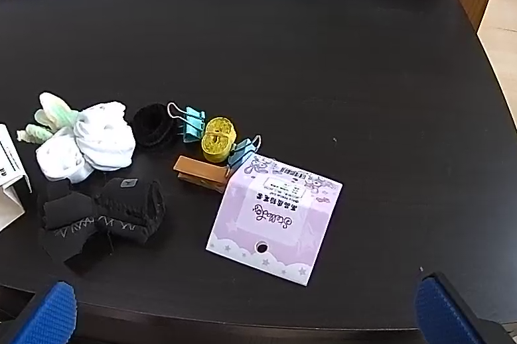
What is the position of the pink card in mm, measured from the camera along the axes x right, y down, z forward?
[19, 30, 233]
